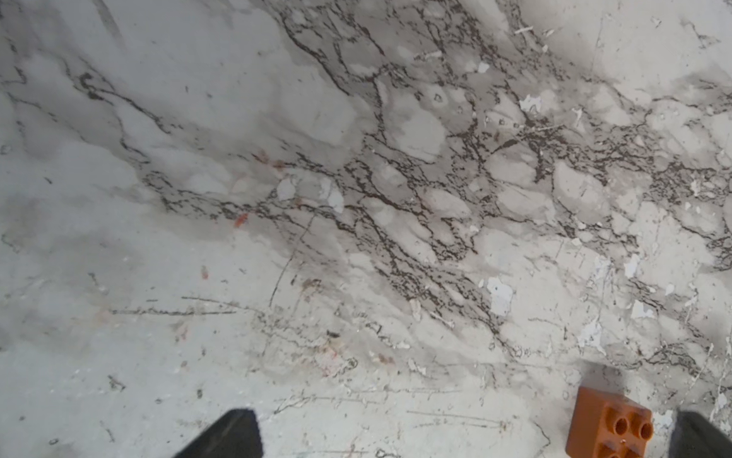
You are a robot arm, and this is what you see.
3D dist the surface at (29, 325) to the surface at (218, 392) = 6 cm.
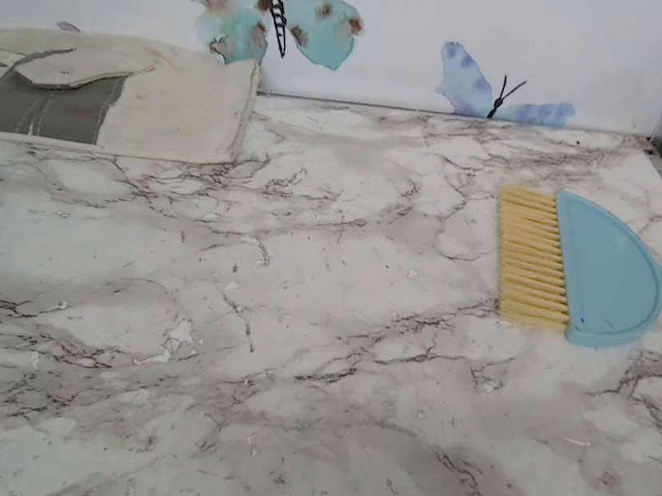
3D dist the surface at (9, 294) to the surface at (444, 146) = 30 cm.
